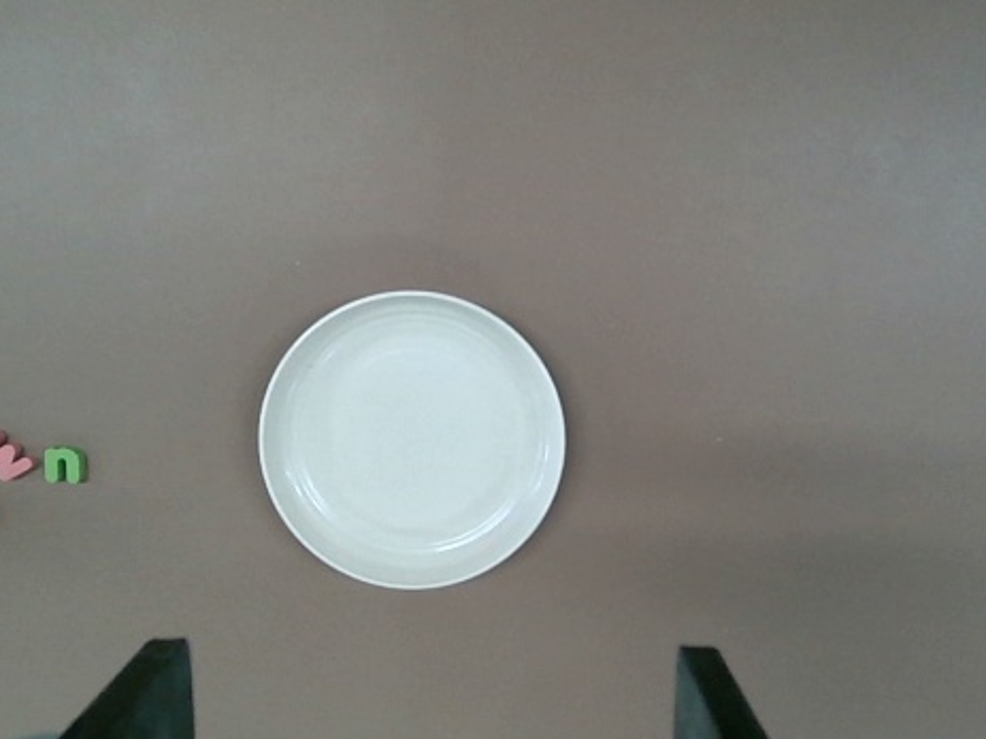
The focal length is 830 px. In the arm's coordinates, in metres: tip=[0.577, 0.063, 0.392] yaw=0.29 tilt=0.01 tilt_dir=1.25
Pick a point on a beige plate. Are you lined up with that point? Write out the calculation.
Beige plate: pixel (412, 439)
Going straight down, the gripper lands at: (468, 392)
Offset right in the image ≈ -0.039 m
Offset up in the image ≈ -0.032 m
Image right, in the arm's axes = (cos(yaw), sin(yaw)) = (cos(0.29), sin(0.29)) = (0.958, 0.286)
Image up, in the arm's axes = (-sin(yaw), cos(yaw)) = (-0.286, 0.958)
Move = offset right × image right + offset up × image up = -0.039 × (0.958, 0.286) + (-0.032) × (-0.286, 0.958) = (-0.028, -0.042) m
Goal = tip + move = (0.577, 0.063) + (-0.028, -0.042) = (0.549, 0.021) m
Distance to move = √((-0.028)² + (-0.042)²) = 0.050 m
Lined up (within 0.02 m)? 0.050 ≥ 0.02, so no
